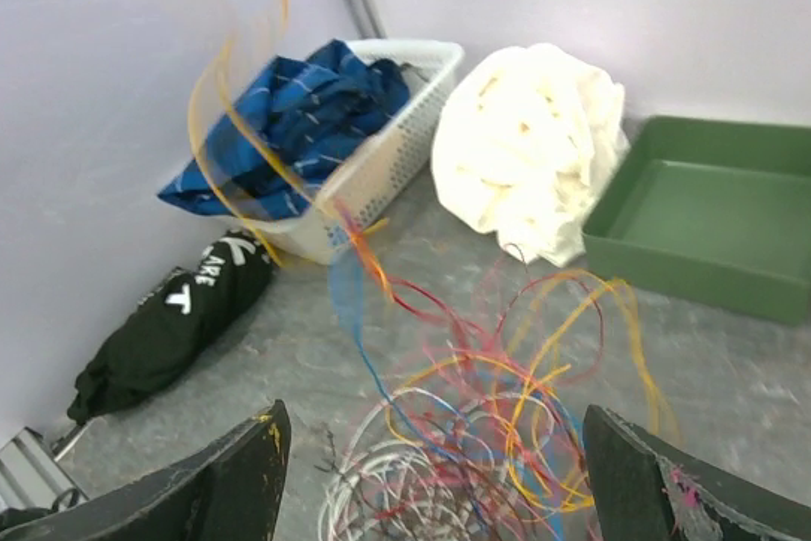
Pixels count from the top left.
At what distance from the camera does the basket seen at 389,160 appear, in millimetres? 693 millimetres.
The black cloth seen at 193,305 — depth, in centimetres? 65.8 centimetres.
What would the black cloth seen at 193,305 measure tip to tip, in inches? 11.8 inches.
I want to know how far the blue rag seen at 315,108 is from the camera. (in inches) 23.9 inches.
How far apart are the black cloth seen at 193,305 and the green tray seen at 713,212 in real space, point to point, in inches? 22.2 inches.
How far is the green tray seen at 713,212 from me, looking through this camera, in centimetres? 58.1 centimetres.
